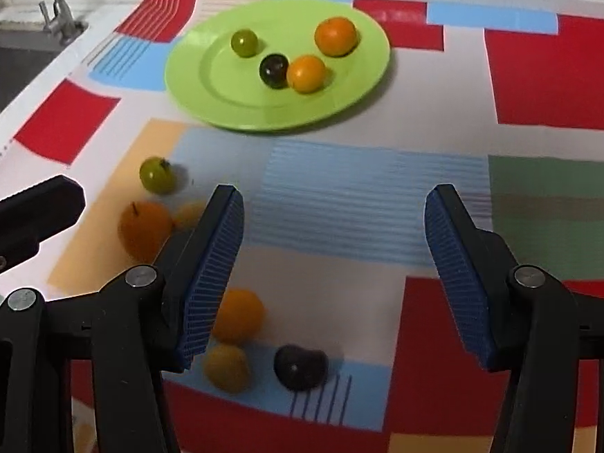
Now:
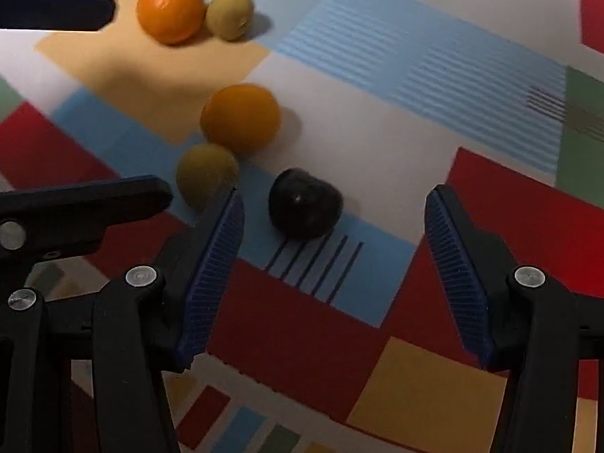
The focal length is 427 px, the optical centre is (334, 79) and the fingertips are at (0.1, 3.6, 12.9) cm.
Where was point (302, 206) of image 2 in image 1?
[299, 371]
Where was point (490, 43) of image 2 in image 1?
[417, 164]
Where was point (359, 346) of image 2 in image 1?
[370, 450]
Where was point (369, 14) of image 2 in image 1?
[307, 175]
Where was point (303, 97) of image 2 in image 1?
[276, 279]
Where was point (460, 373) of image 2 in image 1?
[455, 445]
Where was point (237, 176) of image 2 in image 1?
[247, 361]
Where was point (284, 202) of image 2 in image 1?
[285, 370]
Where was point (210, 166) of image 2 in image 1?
[227, 363]
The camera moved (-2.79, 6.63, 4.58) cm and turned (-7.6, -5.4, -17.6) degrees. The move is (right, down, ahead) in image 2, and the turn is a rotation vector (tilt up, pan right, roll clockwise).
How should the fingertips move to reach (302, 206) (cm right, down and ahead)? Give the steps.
Match in image 1: (299, 371)
Lens distortion: too large to triangulate
Depth ≈ 14.7 cm
Right of the camera = (x - centre x) * depth / focal length = (302 - 334) * 14.7 / 427 = -1.1 cm
Down from the camera = (y - centre y) * depth / focal length = (206 - 79) * 14.7 / 427 = 4.4 cm
Offset = (right, down, depth) - fingertips = (-1.1, 4.4, 14.7) - (0.1, 3.6, 12.9) = (-1.2, 0.8, 1.8) cm
Between the fingers? maybe
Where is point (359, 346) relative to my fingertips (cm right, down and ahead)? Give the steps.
Match in image 1: (370, 450)
Lens distortion: too large to triangulate
Depth ≈ 13.1 cm
Right of the camera ≈ 0.9 cm
Down from the camera ≈ 9.6 cm
Offset = (right, down, depth) - fingertips = (0.9, 9.6, 13.1) - (0.1, 3.6, 12.9) = (0.8, 6.0, 0.2) cm
Between the fingers? no
